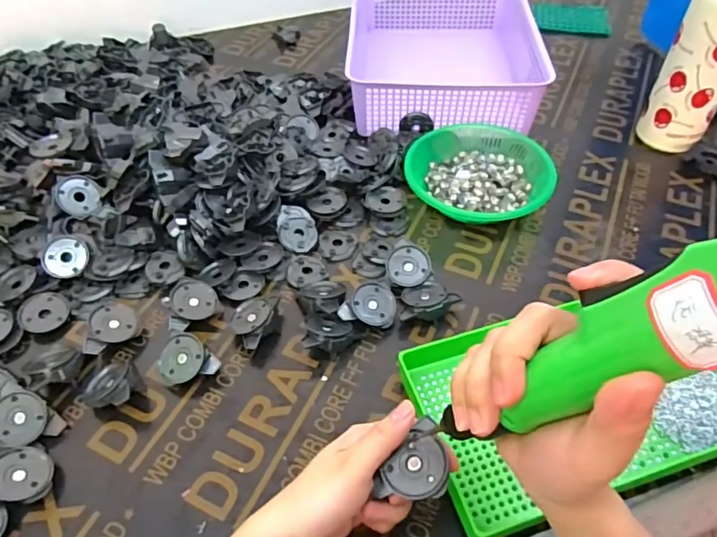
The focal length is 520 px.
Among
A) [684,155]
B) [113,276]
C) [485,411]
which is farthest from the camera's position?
[684,155]

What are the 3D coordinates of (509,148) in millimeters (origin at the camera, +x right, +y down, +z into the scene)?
(182, -144, 629)

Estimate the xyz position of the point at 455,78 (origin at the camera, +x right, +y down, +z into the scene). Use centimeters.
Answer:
(14.6, -28.5, 78.8)

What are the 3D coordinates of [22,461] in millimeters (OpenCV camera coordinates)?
(-255, 147, 398)

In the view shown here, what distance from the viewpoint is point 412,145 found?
1.994 ft

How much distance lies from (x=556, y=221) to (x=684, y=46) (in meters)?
0.243

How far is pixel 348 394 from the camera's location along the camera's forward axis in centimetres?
45.0

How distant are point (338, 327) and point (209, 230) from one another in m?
0.174

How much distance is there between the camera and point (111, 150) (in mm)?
574

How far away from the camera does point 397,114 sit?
0.666 meters

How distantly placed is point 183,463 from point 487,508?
23.3 centimetres

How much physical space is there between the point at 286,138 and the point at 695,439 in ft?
1.660

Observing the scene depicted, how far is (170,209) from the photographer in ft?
1.785

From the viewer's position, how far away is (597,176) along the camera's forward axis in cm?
63.4

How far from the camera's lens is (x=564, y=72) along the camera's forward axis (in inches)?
31.05

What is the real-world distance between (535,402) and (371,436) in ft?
0.412

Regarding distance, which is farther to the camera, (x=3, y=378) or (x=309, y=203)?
(x=309, y=203)

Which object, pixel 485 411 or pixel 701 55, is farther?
pixel 701 55

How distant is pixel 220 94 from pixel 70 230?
0.973 ft

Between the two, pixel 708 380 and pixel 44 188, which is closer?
pixel 708 380

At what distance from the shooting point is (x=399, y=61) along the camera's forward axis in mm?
829

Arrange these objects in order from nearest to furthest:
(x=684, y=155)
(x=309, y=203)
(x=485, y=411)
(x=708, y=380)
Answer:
(x=485, y=411) → (x=708, y=380) → (x=309, y=203) → (x=684, y=155)

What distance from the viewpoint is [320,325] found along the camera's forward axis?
0.477 meters
